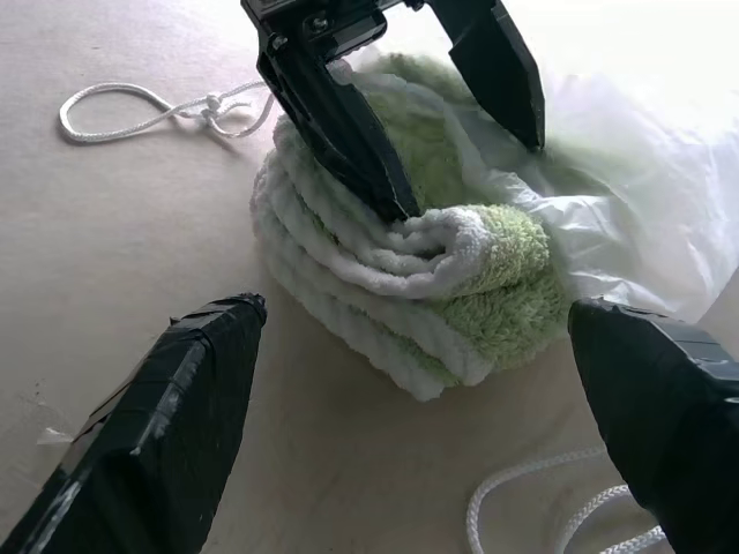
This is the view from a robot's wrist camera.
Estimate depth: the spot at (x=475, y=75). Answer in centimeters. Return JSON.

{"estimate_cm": 18.6}

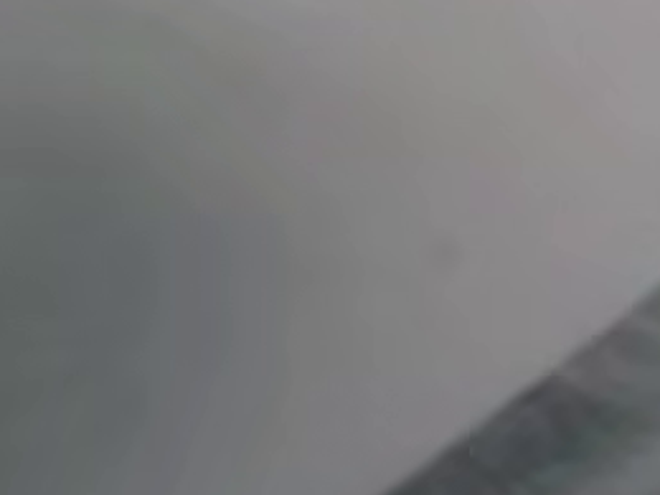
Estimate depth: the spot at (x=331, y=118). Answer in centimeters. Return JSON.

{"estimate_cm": 14.2}

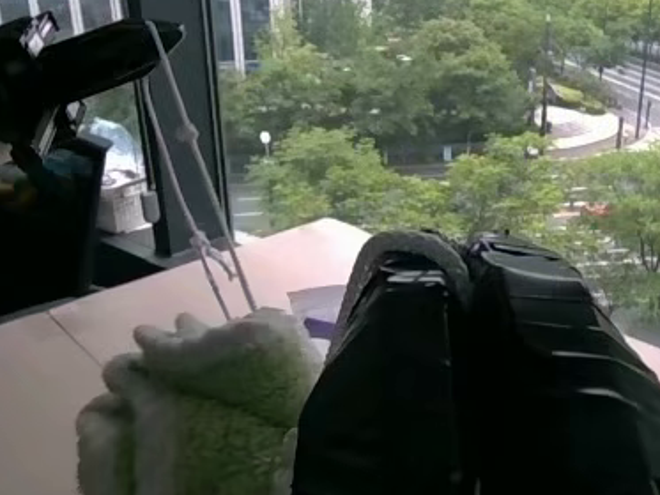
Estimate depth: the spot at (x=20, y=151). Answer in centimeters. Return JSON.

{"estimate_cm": 34.5}

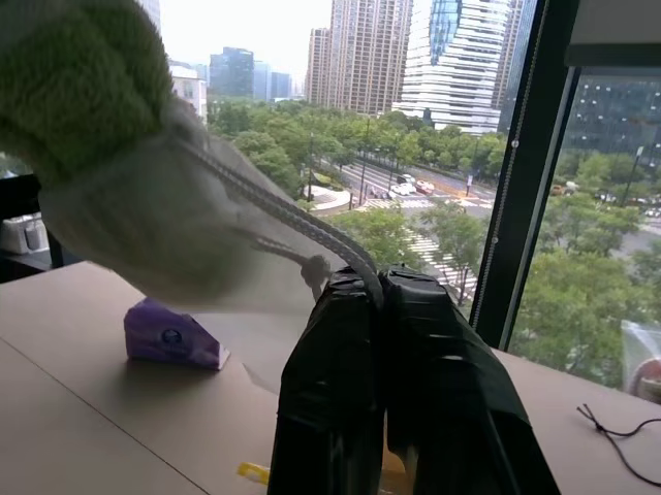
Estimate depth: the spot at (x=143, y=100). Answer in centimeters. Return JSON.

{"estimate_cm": 9.8}

